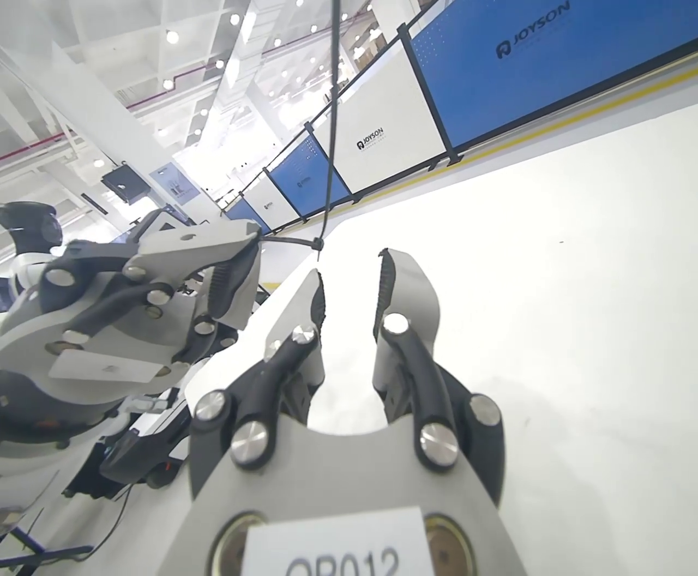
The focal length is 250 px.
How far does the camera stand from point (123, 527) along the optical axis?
1.238m

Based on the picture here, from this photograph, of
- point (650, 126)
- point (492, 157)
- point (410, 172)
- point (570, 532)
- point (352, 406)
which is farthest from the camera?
point (410, 172)

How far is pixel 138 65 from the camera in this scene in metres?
3.544

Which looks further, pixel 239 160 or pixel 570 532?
pixel 239 160

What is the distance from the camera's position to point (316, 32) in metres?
4.624

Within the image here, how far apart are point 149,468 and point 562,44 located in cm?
314.1

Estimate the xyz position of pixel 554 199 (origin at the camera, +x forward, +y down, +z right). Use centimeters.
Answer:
(28.7, -8.3, 22.4)

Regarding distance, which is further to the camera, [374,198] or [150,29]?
[150,29]

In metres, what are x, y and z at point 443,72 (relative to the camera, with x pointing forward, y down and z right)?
(1.688, -1.377, 0.539)

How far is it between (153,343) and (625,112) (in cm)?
210.9

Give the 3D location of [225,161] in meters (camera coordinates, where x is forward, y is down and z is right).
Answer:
(4.728, -2.127, -2.735)

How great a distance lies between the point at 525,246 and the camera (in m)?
0.261

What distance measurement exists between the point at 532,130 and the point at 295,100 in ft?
15.714

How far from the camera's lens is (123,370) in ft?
0.416

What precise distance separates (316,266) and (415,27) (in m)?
1.948

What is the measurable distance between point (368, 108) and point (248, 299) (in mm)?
2525

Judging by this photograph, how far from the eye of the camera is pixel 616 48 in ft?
4.108

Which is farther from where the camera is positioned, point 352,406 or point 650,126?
point 650,126

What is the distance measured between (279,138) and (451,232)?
5706mm

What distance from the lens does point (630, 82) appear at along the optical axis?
1352 millimetres

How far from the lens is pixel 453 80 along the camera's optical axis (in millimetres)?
1691

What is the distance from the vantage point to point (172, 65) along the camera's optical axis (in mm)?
3782

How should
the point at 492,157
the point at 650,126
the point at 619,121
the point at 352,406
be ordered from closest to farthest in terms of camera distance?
the point at 352,406 → the point at 650,126 → the point at 619,121 → the point at 492,157
